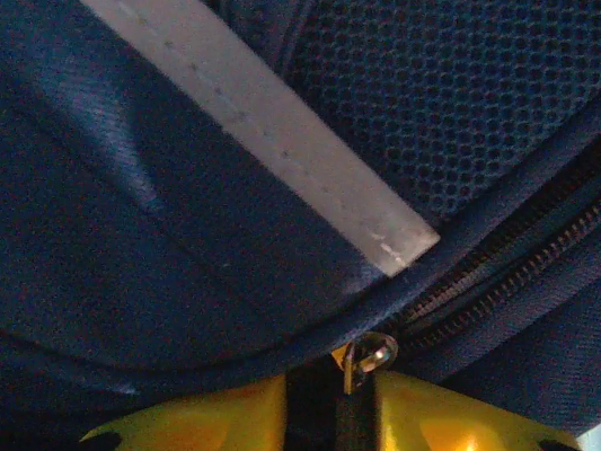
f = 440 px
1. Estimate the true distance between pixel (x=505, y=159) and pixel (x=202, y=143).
Best guess: 4.5cm.
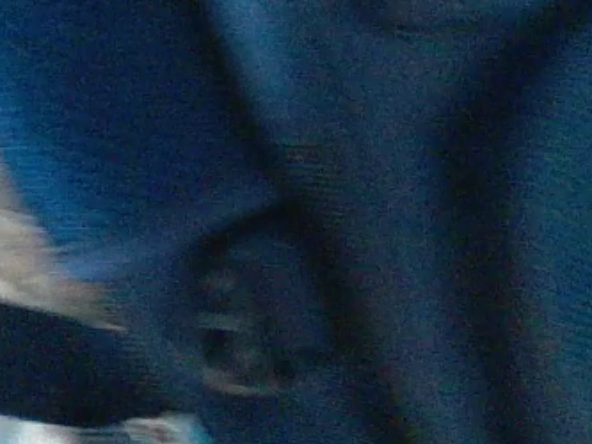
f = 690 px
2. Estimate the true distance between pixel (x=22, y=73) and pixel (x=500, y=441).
Best guess: 12.3cm.
